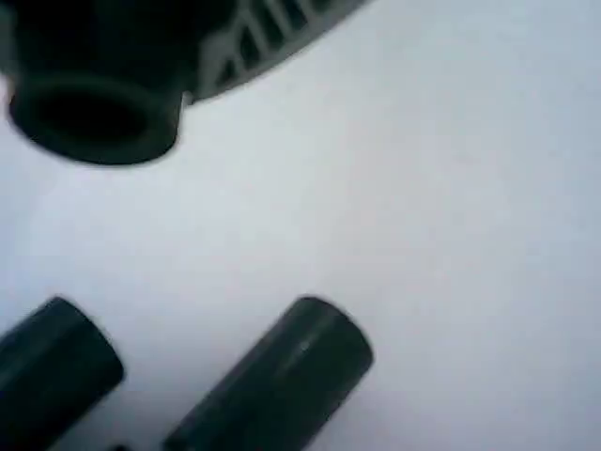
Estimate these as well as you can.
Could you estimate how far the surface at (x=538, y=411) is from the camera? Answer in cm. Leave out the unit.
23.8
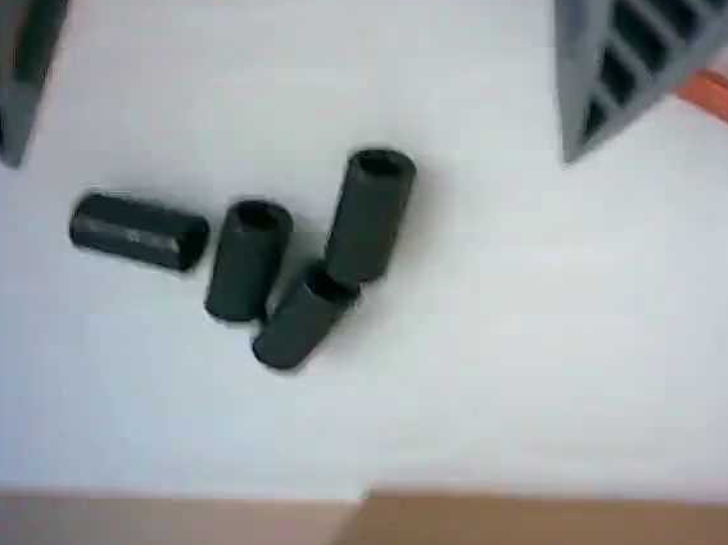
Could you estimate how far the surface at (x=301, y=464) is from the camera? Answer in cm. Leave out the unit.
25.7
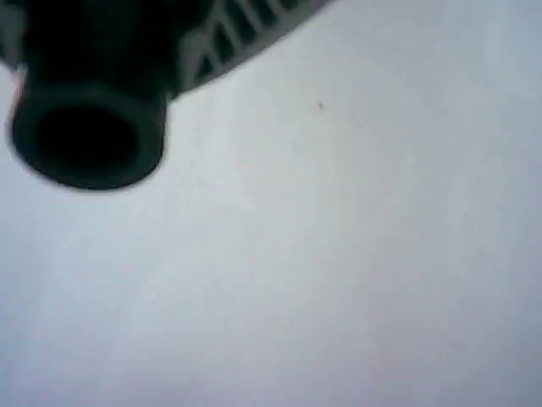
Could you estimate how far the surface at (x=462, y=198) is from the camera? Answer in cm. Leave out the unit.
21.7
